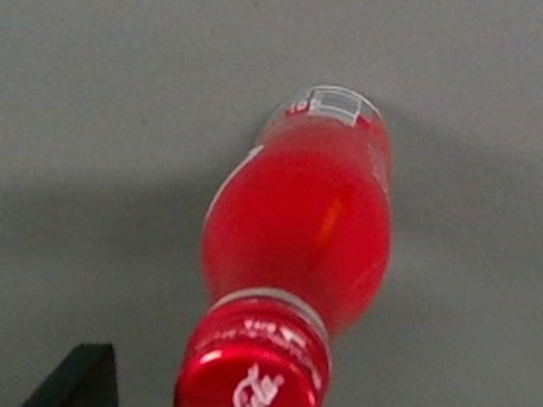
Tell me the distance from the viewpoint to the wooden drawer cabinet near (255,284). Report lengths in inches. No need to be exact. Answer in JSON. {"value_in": null}
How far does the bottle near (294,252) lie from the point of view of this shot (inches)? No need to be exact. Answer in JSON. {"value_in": 7}
